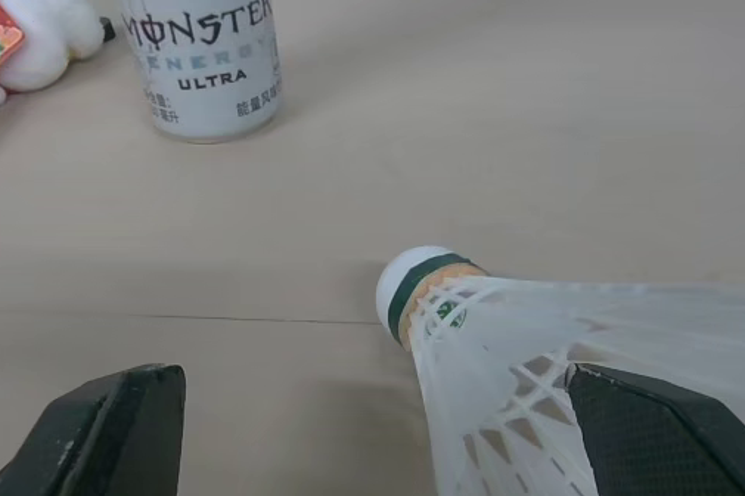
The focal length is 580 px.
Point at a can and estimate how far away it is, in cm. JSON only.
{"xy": [201, 28], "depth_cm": 19.8}
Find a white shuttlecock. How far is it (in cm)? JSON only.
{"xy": [486, 449], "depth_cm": 11.4}
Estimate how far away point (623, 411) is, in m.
0.082
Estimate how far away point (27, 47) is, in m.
0.263
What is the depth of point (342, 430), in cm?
12.3
